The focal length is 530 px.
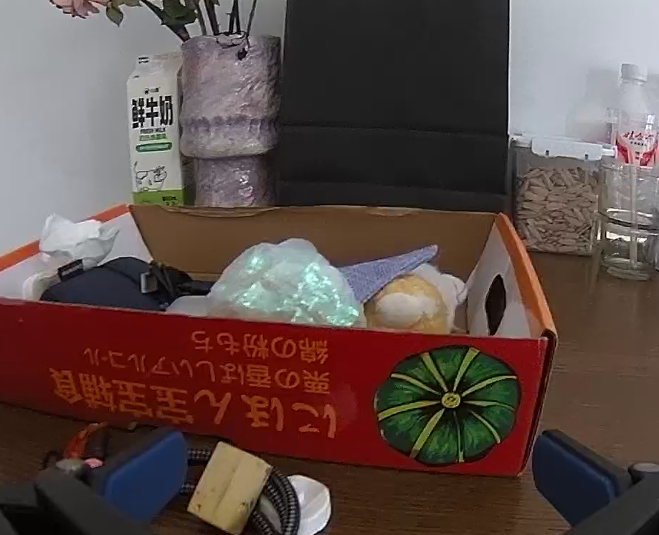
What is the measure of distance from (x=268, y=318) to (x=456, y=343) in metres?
0.075

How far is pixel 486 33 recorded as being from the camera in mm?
501

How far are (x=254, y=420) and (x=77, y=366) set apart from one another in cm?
9.6

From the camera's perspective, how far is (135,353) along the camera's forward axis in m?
0.232

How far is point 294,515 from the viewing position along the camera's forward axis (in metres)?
0.177

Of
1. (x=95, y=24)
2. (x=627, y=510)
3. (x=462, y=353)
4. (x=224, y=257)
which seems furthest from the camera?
(x=95, y=24)

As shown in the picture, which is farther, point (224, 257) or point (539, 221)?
point (539, 221)

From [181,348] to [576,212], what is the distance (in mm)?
467

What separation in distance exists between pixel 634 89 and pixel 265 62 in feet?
1.452

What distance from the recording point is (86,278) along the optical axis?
29.8 cm

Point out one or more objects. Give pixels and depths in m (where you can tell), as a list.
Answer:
- braided cable [277,527]
- clear plastic bag [287,283]
- yellow plush toy [411,302]: 0.273 m
- red cardboard box [244,382]: 0.225 m
- dark pouch [110,283]: 0.309 m
- cream block [228,487]: 0.189 m

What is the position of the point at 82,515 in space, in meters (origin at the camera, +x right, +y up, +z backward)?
(-0.038, -0.036, -0.067)

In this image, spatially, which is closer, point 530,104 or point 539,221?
point 539,221

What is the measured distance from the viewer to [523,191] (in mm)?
548

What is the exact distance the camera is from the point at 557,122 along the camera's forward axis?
614 millimetres

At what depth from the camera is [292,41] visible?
0.574m

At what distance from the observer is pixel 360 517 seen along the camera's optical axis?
0.199 m

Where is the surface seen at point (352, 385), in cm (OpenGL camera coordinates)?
(0.9, -4.8, -21.3)
